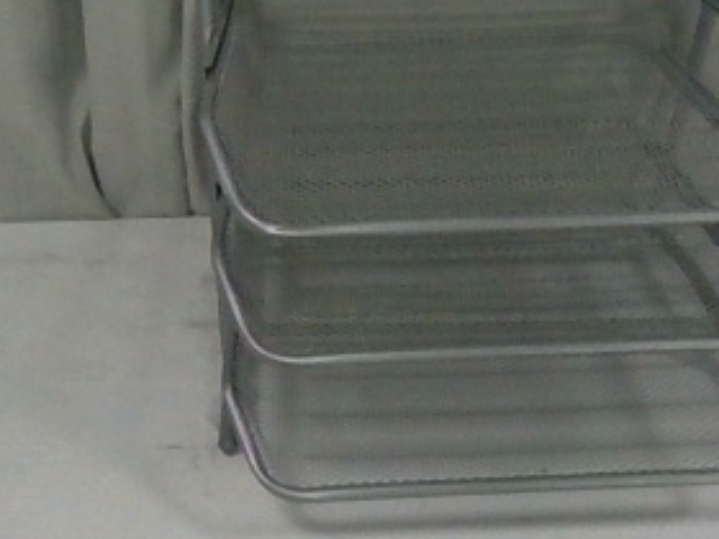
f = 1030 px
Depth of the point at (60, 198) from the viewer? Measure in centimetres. 69.8
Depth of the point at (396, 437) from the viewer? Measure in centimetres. 51.6
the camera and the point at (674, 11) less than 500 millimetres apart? No
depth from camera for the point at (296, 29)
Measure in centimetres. 65.8
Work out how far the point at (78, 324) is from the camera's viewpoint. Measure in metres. 0.603
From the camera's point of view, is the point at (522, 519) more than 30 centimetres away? Yes
